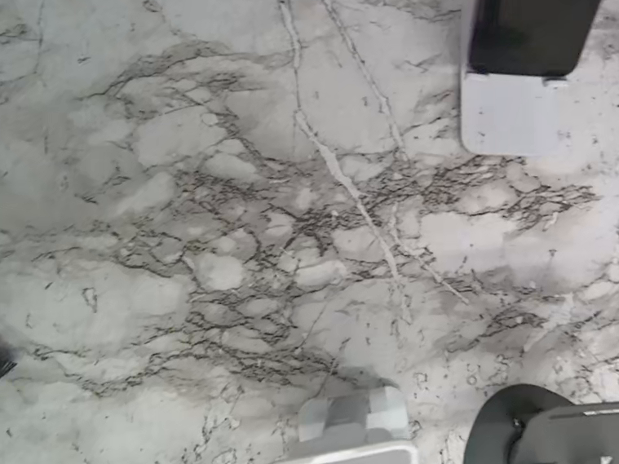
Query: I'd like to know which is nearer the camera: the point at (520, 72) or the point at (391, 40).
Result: the point at (520, 72)
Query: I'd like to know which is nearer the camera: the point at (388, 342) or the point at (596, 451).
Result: the point at (596, 451)
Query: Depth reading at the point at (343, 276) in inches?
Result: 14.1 inches
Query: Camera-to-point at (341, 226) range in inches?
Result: 14.4 inches
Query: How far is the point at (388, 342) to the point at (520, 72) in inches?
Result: 7.1 inches
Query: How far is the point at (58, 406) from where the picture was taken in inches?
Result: 14.5 inches
